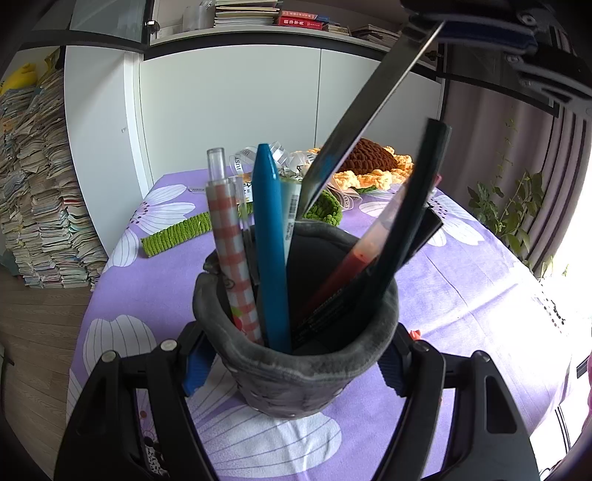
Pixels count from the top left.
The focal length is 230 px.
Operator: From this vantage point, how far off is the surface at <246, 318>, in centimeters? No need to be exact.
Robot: About 8cm.
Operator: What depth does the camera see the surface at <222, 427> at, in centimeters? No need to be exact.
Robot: About 10cm.
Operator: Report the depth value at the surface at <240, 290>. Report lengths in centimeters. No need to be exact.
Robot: About 8cm.
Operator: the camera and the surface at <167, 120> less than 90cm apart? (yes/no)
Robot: Yes.
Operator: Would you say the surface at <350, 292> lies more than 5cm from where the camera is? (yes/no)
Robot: Yes.
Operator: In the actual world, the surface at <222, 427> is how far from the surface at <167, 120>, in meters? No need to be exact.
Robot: About 0.69m.
